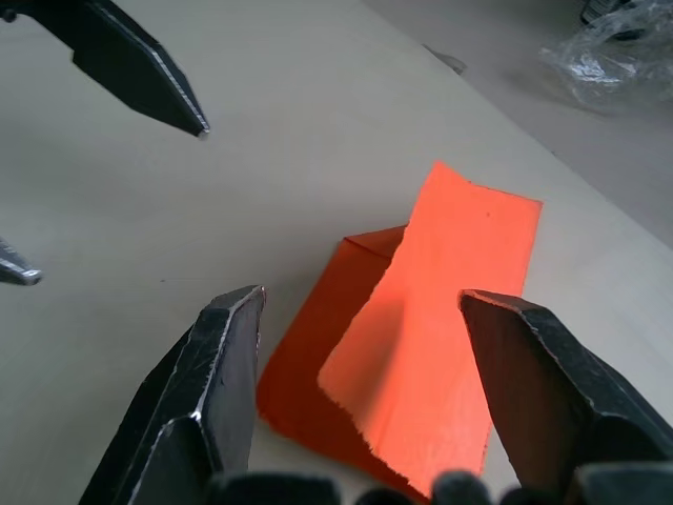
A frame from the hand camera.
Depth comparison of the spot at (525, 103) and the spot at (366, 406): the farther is the spot at (525, 103).
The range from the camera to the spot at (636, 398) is 6 cm.
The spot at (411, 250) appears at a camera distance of 12 cm.
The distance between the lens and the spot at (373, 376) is 10 cm.
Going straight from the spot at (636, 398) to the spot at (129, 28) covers 16 cm.
